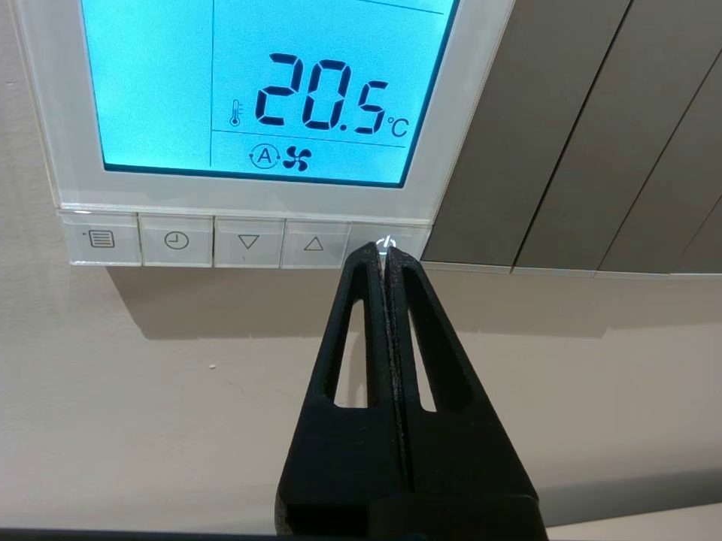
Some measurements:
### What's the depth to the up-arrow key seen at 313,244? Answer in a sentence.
That's 12.3 cm.

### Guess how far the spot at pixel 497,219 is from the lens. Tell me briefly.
13.3 cm from the camera.

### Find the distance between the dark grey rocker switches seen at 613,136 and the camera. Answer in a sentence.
It's 12.5 cm away.

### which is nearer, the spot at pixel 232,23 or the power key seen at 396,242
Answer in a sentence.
The spot at pixel 232,23 is the nearer one.

